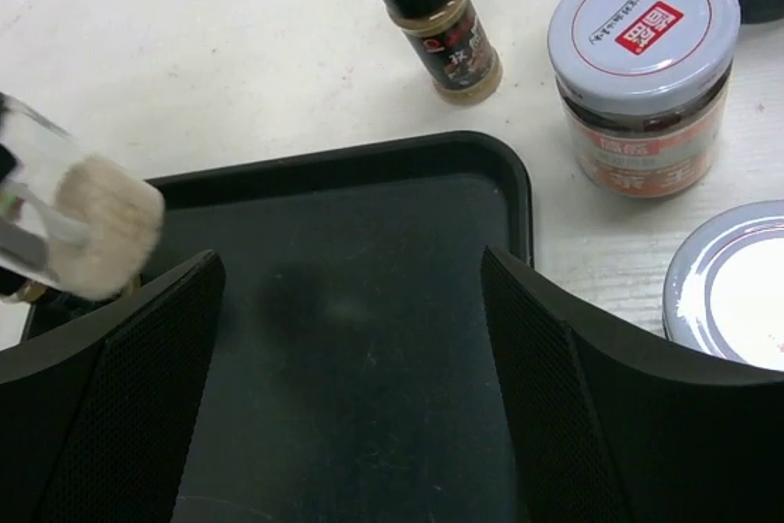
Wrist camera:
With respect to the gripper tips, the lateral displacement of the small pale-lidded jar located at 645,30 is 0.101 meters right.
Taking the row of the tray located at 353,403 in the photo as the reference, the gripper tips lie above it.
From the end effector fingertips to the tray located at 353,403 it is 0.160 meters.
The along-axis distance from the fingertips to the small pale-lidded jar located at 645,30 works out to 0.082 meters.
